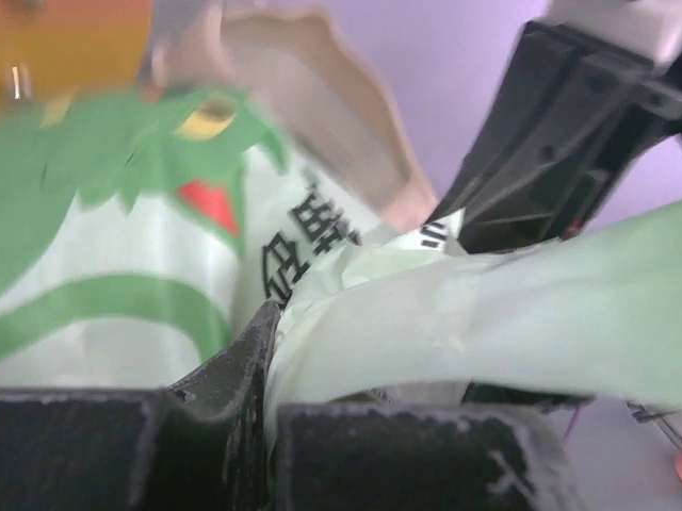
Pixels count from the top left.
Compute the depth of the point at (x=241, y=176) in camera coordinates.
22.6 cm
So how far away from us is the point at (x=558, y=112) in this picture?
21.3 cm
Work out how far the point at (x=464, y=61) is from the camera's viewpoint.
75.8 cm
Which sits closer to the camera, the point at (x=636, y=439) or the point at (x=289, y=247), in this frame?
the point at (x=289, y=247)
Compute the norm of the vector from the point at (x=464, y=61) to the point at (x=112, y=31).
58.7 cm
